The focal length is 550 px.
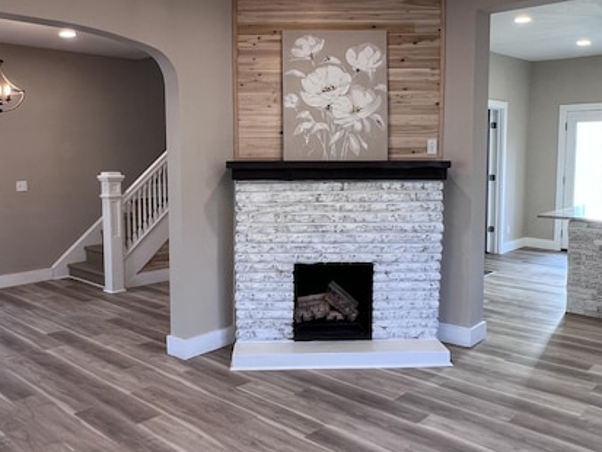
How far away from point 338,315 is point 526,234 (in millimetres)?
5132

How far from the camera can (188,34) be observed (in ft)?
12.5

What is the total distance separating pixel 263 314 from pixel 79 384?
130cm

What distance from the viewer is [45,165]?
6.38 metres

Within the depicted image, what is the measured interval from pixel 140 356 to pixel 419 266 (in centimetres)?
215

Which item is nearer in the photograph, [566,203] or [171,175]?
[171,175]

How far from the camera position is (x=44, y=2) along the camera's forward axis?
3.04 metres

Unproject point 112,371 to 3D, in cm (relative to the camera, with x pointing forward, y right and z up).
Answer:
(384, -129, -99)

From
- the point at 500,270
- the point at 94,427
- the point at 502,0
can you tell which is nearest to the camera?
the point at 94,427

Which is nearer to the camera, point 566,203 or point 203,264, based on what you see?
point 203,264

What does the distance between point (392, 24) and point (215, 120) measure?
1.50 m

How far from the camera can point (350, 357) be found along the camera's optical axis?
3.89m

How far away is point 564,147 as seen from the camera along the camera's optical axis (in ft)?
25.7

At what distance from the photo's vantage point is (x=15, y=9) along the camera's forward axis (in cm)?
293

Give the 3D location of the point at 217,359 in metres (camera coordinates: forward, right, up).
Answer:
(4.04, -0.60, -0.96)

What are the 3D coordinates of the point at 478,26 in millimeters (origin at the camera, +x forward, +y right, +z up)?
(3921, 1289, 1444)

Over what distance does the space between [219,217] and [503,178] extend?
16.5 feet

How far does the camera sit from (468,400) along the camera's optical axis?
11.1 ft

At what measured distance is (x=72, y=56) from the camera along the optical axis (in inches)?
254

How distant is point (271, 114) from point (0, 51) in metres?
3.69

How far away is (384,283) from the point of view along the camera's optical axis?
4074 mm

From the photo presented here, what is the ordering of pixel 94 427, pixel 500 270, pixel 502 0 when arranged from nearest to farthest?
pixel 94 427, pixel 502 0, pixel 500 270

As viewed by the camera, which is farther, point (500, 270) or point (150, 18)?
point (500, 270)
